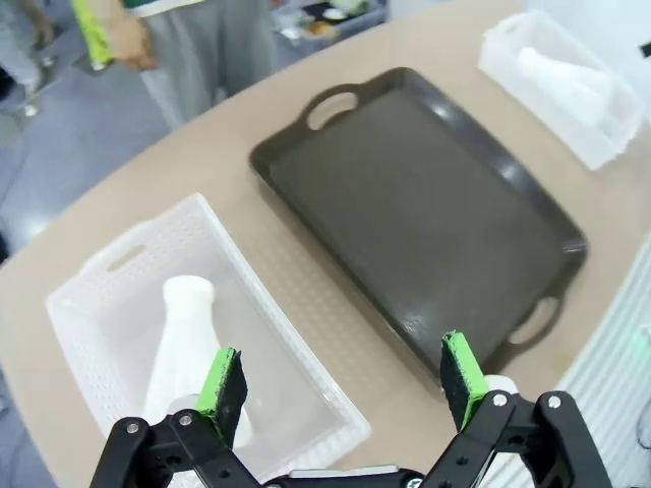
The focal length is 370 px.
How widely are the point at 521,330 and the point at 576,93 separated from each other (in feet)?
1.321

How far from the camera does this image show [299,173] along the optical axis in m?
0.454

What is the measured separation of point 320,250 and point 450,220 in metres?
0.163

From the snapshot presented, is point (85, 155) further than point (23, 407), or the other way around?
point (85, 155)

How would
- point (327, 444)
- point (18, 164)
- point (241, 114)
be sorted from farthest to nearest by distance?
point (18, 164) > point (241, 114) > point (327, 444)

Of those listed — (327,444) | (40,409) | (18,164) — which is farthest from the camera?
(18,164)

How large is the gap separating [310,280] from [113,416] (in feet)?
0.850

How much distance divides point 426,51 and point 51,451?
2.688ft

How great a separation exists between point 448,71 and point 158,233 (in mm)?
499

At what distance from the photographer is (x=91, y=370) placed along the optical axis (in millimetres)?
312

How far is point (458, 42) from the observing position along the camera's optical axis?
0.567m

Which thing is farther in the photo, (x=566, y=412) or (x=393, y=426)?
(x=393, y=426)

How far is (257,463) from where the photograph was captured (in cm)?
33.5

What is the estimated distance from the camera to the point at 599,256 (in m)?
0.429

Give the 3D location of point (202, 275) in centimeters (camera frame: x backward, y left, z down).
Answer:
(-40.7, 14.0, 3.0)

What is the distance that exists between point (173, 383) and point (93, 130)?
1820 mm

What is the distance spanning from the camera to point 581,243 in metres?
0.406

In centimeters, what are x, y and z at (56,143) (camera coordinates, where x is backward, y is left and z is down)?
(-155.1, 144.4, -56.4)

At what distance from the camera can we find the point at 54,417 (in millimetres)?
333

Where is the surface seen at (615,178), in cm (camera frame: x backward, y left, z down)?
(-47.8, -49.3, -12.0)

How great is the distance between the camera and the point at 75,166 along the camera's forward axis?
1.497m

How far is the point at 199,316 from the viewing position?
1.117 ft
